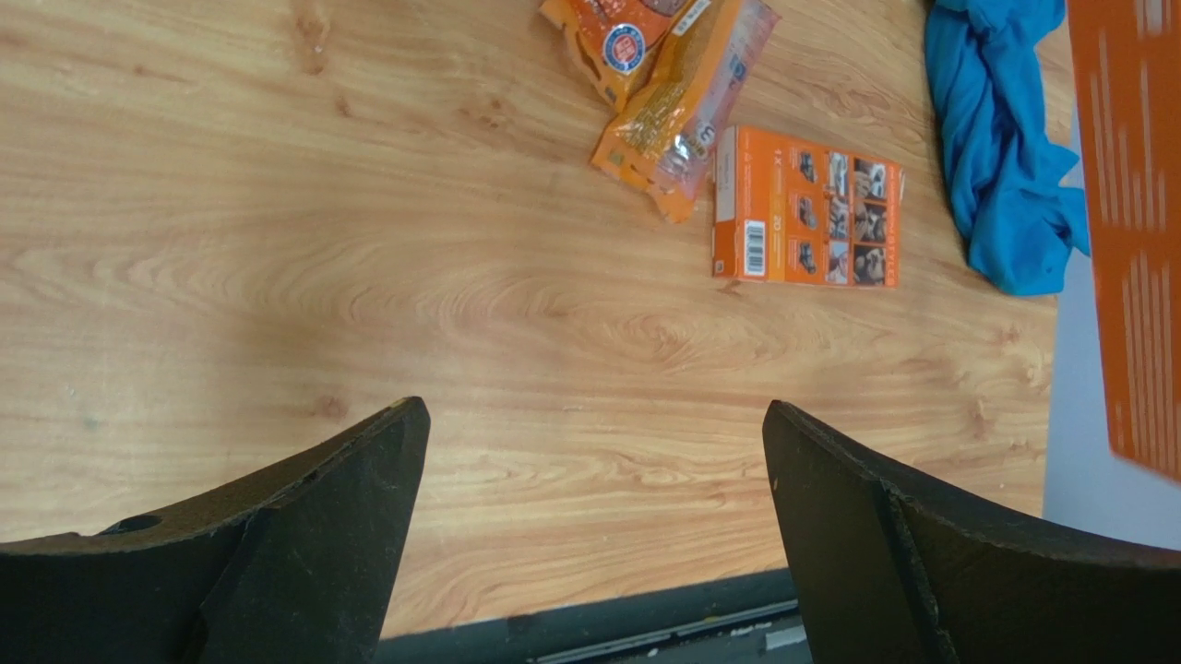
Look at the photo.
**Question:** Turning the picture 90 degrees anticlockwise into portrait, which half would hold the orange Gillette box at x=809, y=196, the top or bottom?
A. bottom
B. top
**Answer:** B.

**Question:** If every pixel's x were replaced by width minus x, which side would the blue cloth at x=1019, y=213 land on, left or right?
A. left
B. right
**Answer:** A.

